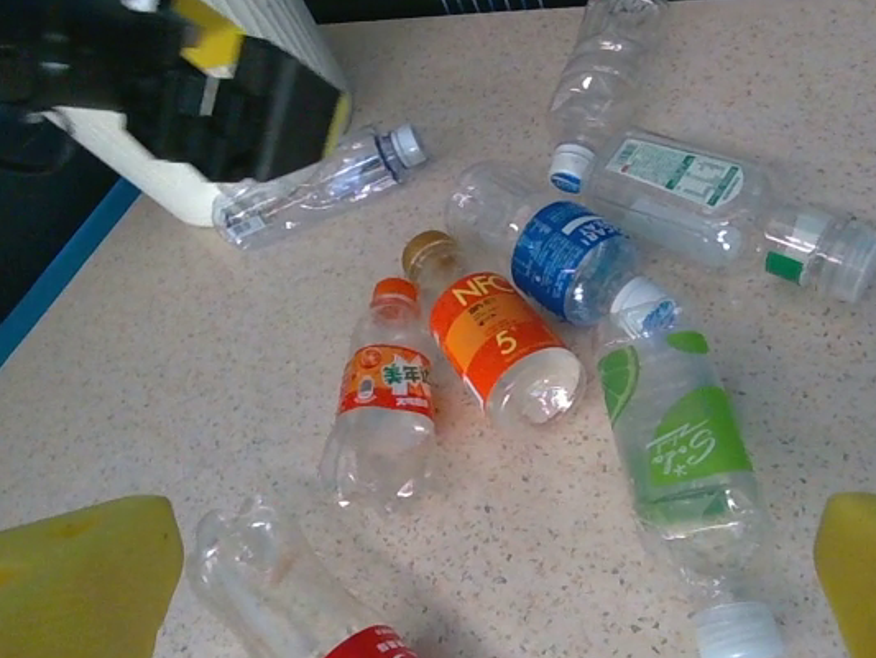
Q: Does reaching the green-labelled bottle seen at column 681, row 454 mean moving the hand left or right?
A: Right.
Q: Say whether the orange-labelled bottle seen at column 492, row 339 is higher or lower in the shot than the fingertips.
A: Higher.
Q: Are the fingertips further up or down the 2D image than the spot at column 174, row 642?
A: Up.
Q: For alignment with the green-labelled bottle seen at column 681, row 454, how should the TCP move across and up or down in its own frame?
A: Right by 8.3 centimeters, down by 11.6 centimeters.
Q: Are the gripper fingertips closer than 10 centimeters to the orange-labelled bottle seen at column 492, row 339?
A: No.
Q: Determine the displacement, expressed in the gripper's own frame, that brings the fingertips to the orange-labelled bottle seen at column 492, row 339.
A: Right by 0.1 centimeters, down by 10.4 centimeters, forward by 22.7 centimeters.
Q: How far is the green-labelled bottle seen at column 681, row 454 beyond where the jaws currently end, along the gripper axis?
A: Around 15.0 centimeters.
